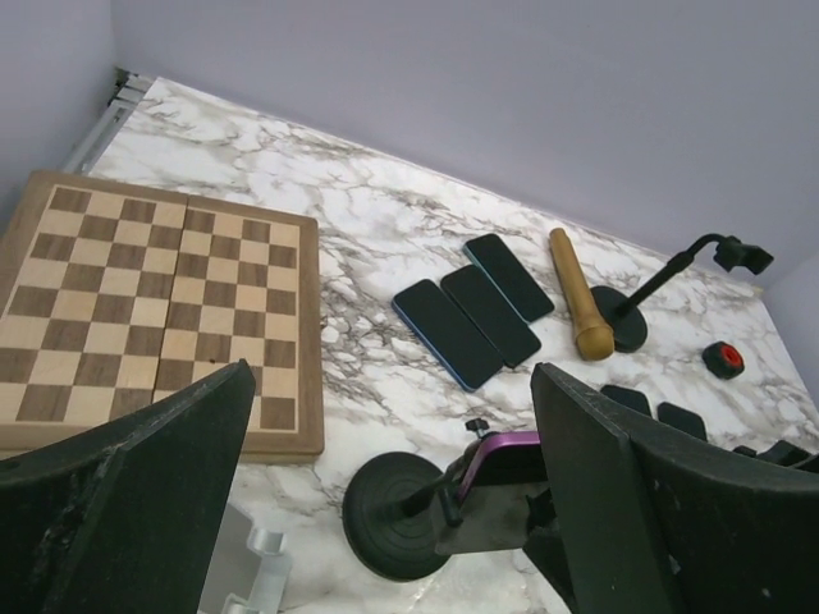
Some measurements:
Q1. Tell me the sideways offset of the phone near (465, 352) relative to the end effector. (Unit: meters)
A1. 0.07 to the right

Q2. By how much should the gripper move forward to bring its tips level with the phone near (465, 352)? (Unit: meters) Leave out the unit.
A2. 0.26

